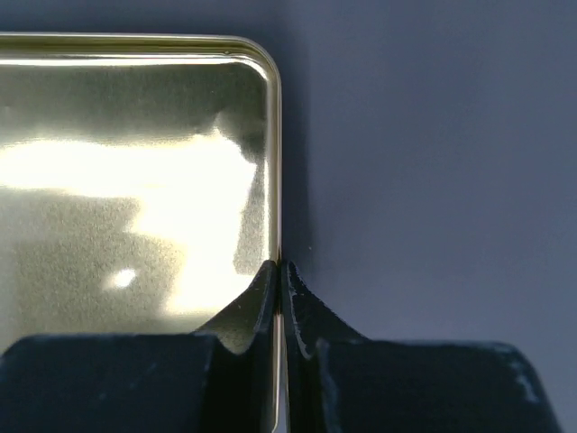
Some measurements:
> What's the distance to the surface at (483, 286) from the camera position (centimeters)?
15.3 centimeters from the camera.
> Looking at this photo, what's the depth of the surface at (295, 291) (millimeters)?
It's about 104 millimeters away.
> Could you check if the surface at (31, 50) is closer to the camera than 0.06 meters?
no
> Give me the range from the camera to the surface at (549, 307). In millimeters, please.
Estimated at 155 millimeters.
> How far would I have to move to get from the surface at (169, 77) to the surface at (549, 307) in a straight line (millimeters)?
Roughly 187 millimeters.
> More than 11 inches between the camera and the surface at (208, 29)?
no
